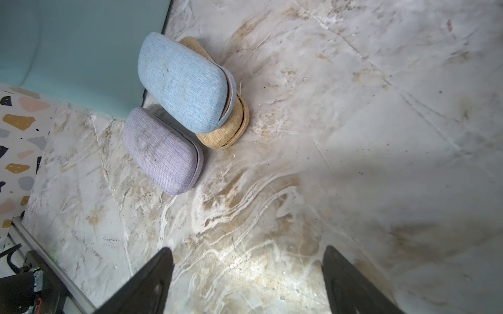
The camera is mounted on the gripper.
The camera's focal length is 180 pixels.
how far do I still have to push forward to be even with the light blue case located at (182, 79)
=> 10.5 cm
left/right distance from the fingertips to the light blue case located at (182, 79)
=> Left: 5.9 cm
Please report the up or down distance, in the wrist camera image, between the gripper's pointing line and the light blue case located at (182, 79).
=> Up: 7.5 cm
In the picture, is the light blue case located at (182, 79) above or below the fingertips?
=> Above
